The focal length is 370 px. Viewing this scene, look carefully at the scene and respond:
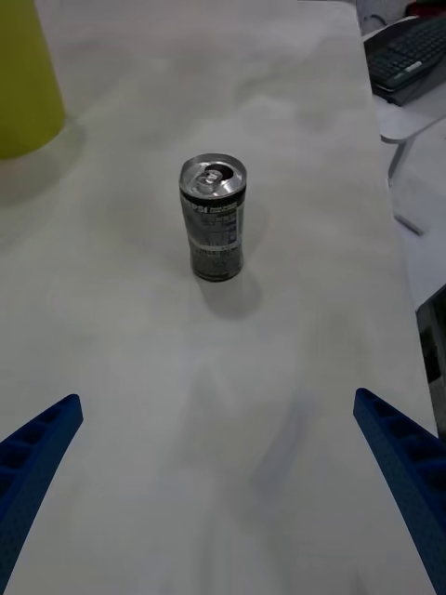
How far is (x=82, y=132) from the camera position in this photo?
1.628ft

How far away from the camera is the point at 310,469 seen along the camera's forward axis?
0.252m

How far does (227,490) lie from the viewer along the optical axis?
246 millimetres

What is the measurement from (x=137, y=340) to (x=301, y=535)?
0.188m

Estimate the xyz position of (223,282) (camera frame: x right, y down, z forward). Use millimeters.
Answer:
(2, -16, 346)

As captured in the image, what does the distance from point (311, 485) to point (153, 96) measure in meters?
0.551

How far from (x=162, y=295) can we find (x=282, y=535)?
211 millimetres

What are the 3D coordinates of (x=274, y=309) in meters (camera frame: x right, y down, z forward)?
(0.047, 0.009, 0.327)

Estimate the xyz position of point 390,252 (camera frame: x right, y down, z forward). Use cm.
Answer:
(16.8, -4.7, 36.2)

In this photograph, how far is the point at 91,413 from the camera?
0.278 m

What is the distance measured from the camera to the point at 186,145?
0.474 meters

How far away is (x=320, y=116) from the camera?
504 millimetres

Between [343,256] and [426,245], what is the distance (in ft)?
4.377

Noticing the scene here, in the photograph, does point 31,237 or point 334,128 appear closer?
point 31,237

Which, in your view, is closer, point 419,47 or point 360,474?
point 360,474

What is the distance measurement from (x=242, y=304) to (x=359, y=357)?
0.354 ft

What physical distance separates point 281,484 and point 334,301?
0.530 feet

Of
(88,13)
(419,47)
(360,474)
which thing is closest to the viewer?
(360,474)

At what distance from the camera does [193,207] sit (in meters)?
0.273

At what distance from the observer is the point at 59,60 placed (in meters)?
0.620

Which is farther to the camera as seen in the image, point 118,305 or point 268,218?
point 268,218

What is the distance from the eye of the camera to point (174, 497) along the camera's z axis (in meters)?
0.244

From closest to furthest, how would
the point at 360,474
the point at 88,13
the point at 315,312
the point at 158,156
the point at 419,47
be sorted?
the point at 360,474 < the point at 315,312 < the point at 158,156 < the point at 88,13 < the point at 419,47
